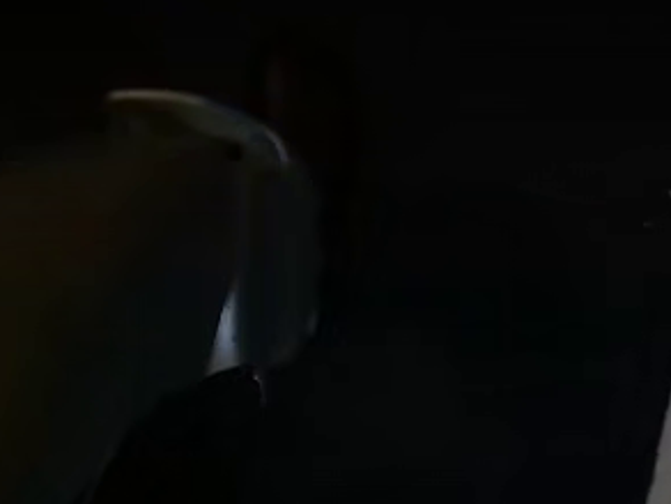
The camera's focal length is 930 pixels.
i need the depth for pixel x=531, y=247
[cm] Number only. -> 59.6
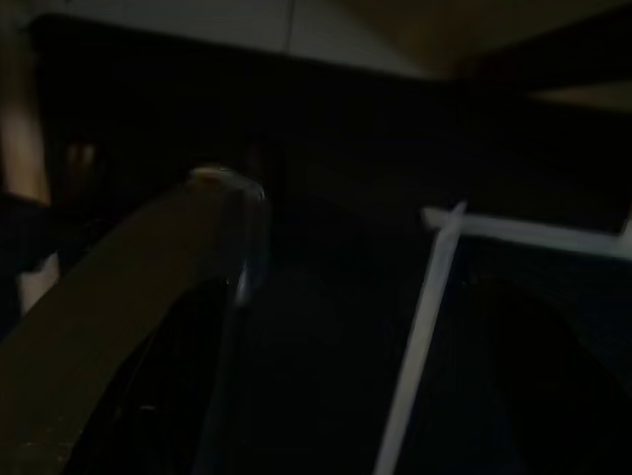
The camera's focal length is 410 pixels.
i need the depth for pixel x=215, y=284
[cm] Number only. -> 10.0
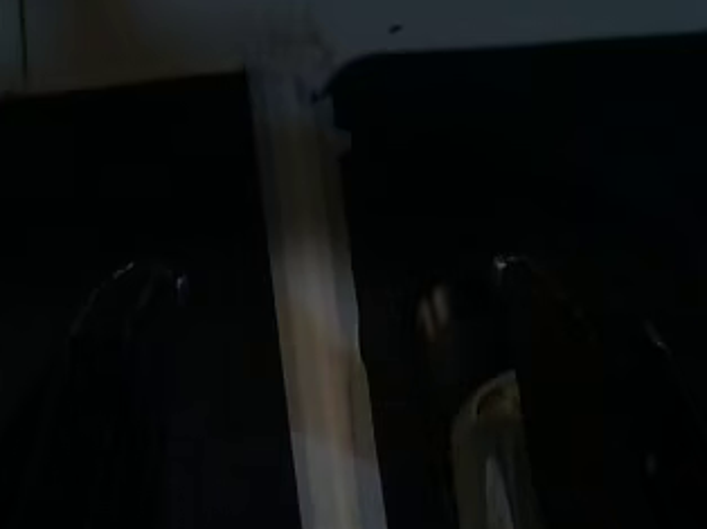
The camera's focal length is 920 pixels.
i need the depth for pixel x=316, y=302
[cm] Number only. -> 62.1
